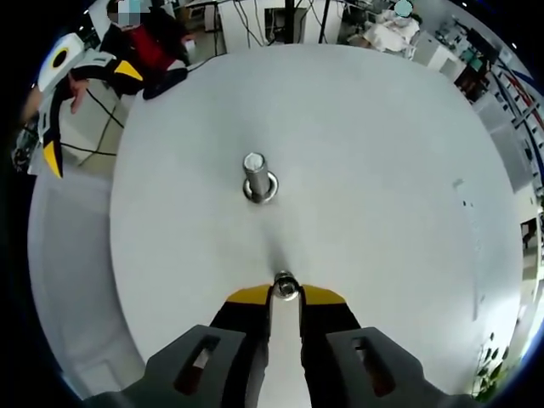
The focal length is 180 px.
- Is the spot at <203, 137> less than 500 mm from the camera? Answer yes or no.
= yes
- Does the spot at <212, 257> sit beyond the 270 mm mark from the camera? Answer yes or no.
= no
- Depth of the spot at <176, 272> from the viewer? In millimetres, please. Roughly is fine.
= 176
- In this image, which is closer: the spot at <395, 331> or the spot at <352, 73>?
= spot at <395, 331>
